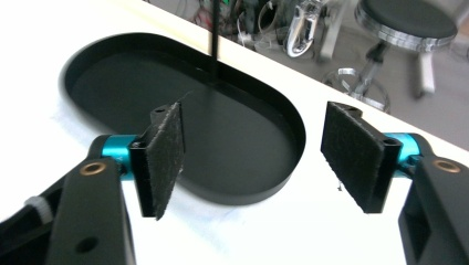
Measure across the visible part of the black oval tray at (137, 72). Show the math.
True size ≈ 29.7 cm
Edges: (79, 52), (290, 173)
Size in pixels = √((290 − 79)² + (173 − 52)²) = 243 px
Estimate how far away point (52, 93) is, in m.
0.297
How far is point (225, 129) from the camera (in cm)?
28.7
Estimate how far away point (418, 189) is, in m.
0.065
